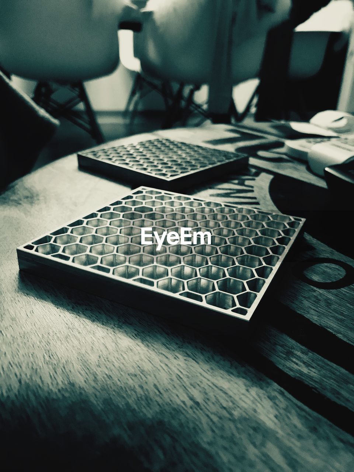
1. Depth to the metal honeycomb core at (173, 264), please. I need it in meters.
About 0.227 m
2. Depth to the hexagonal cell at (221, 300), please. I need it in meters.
About 0.208 m
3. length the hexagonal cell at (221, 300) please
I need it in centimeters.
About 1.1 cm
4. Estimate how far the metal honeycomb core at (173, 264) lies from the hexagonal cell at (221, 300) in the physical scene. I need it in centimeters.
About 2.8 cm
